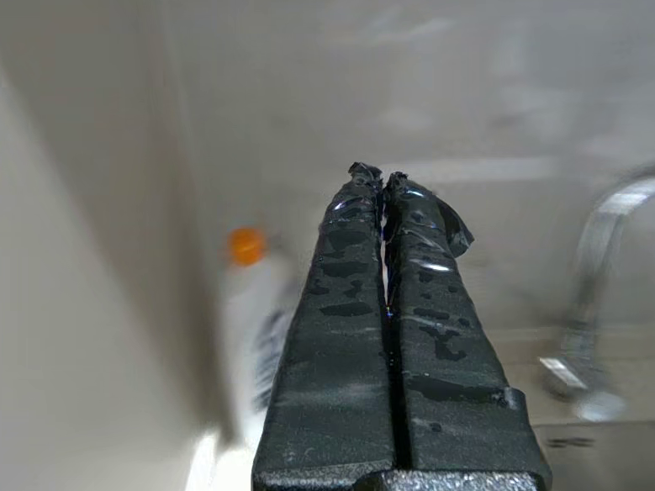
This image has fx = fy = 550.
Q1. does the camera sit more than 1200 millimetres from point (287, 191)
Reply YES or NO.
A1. NO

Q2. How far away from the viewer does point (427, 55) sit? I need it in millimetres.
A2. approx. 514 millimetres

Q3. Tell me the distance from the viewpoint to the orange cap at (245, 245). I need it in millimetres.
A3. approx. 479 millimetres

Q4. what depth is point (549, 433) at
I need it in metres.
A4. approx. 0.627 metres

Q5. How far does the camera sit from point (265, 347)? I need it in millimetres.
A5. approx. 519 millimetres

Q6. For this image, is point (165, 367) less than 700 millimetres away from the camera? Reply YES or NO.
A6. YES

